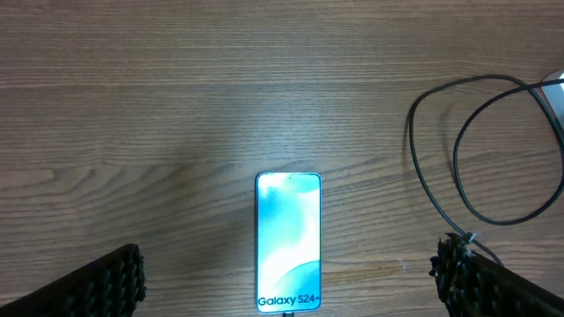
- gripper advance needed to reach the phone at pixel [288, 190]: 20.9 centimeters
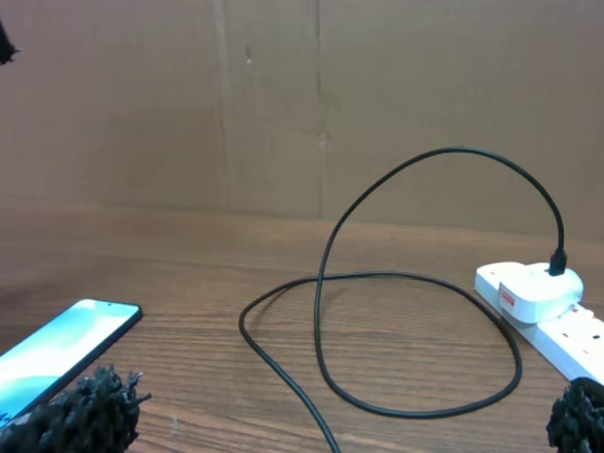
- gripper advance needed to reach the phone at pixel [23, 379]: 19.2 centimeters
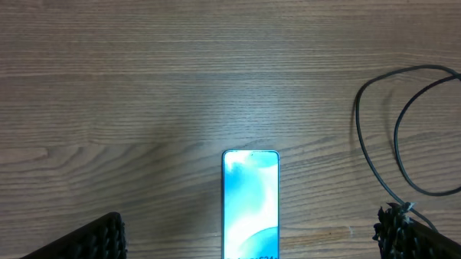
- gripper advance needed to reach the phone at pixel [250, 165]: 20.9 centimeters
